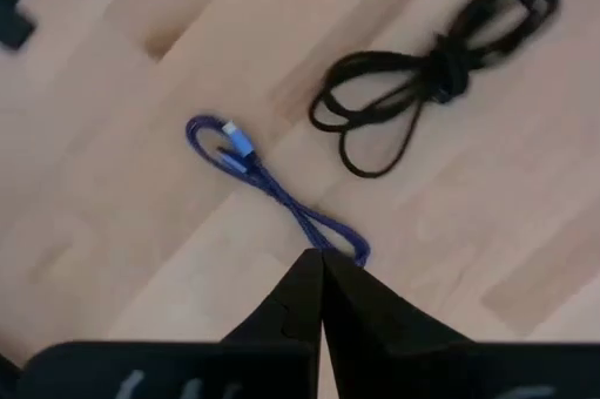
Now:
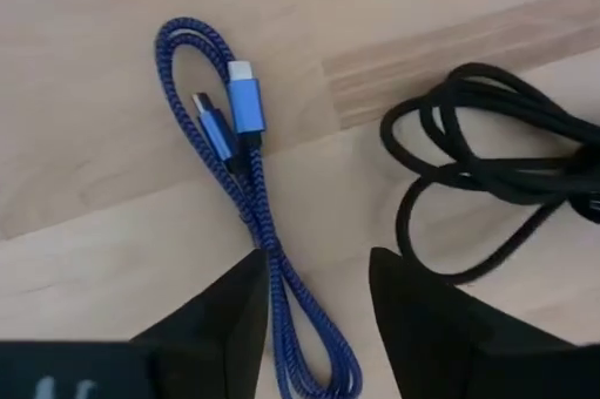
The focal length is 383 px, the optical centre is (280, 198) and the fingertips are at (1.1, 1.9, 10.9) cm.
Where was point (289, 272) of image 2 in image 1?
[303, 209]
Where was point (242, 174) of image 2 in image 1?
[255, 174]
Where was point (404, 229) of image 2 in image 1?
[347, 161]
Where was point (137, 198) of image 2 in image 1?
[215, 210]
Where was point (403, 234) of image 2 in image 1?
[348, 163]
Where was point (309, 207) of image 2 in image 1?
[297, 171]
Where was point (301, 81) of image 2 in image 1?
[260, 116]
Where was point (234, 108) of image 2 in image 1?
[236, 147]
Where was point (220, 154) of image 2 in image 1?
[241, 171]
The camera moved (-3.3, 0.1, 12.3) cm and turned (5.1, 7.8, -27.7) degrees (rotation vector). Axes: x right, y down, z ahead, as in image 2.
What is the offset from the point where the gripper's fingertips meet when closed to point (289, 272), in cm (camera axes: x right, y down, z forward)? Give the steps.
Same point in image 1: (303, 209)
Lens distortion: small
Corrected for the turn = (303, 209) rotated by (-5.1, -7.8, 27.7) degrees = (237, 239)
Disparity in x = 237 - 289 = -52 px
Pixels from centre = 237 - 280 = -43 px
Depth = (focal length * move right - pixels from centre * move ahead) / disparity = (383 * (-3.3) - (-43) * 12.3) / (-52) = (-1263.9 - (-528.9)) / (-52) = -735 / (-52) = 14.1 cm
Right of the camera = (x - centre x) * depth / focal length = (289 - 280) * 14.1 / 383 = 0.3 cm
Down from the camera = (y - centre y) * depth / focal length = (272 - 198) * 14.1 / 383 = 2.7 cm
Offset = (right, down, depth) - fingertips = (0.3, 2.7, 14.1) - (1.1, 1.9, 10.9) = (-0.8, 0.8, 3.2) cm
Between the fingers? no
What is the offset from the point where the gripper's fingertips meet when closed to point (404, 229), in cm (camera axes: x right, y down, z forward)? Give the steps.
Same point in image 1: (347, 161)
Lens distortion: small
Corrected for the turn = (347, 161) rotated by (-5.1, -7.8, 27.7) degrees = (297, 217)
Disparity in x = 297 - 404 = -107 px
Pixels from centre = 297 - 280 = 17 px
Depth = (focal length * move right - pixels from centre * move ahead) / disparity = (383 * (-3.3) - 17 * 12.3) / (-107) = (-1263.9 - 209.1) / (-107) = -1473 / (-107) = 13.8 cm
Right of the camera = (x - centre x) * depth / focal length = (404 - 280) * 13.8 / 383 = 4.5 cm
Down from the camera = (y - centre y) * depth / focal length = (229 - 198) * 13.8 / 383 = 1.1 cm
Offset = (right, down, depth) - fingertips = (4.5, 1.1, 13.8) - (1.1, 1.9, 10.9) = (3.4, -0.8, 2.9) cm
Between the fingers? no
